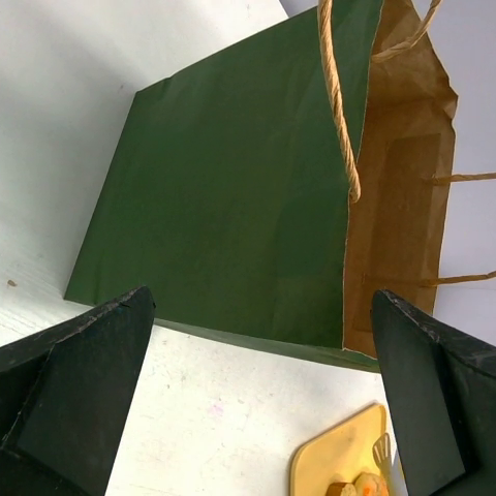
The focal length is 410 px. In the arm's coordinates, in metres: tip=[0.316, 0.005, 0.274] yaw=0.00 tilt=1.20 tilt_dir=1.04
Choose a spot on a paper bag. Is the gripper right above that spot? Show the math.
Paper bag: pixel (223, 212)
Spot straight below the gripper: (0, 283)
Error right in the image ≈ 0.054 m
Error up in the image ≈ 0.044 m
Image right, in the arm's axes = (cos(yaw), sin(yaw)) = (cos(0.00), sin(0.00)) = (1.000, 0.000)
Image up, in the arm's axes = (-sin(yaw), cos(yaw)) = (0.000, 1.000)
Move = error right * image right + error up * image up = 0.054 * (1.000, 0.000) + 0.044 * (0.000, 1.000) = (0.054, 0.044) m
Target = tip + move = (0.316, 0.005) + (0.054, 0.044) = (0.370, 0.049) m
Distance to move = sqrt(0.054^2 + 0.044^2) = 0.070 m
Lined up (within 0.02 m)? 0.070 >= 0.02, so no
